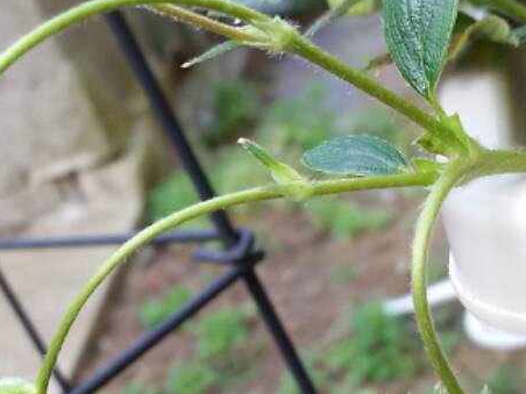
In this picture, how far from the camera is the strawberry stem at (x=420, y=284) (centimeters)? Tell me briefly.
Answer: I'd say 22.4 cm.
